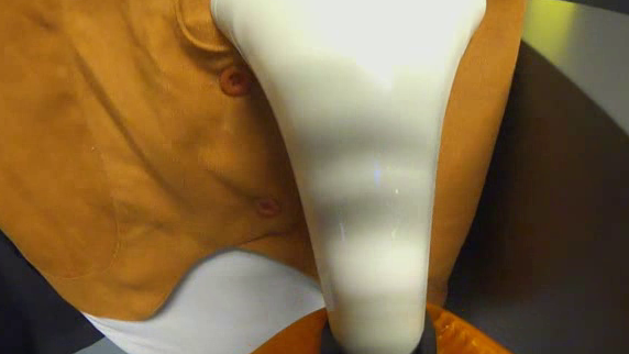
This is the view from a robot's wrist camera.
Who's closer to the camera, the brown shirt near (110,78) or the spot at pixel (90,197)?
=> The brown shirt near (110,78)
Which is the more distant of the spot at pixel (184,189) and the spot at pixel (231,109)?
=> The spot at pixel (184,189)
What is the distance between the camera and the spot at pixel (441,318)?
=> 5.0 inches
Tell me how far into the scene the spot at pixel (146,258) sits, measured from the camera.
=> 8.4 inches
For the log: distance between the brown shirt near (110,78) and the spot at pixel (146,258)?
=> 5.3 inches
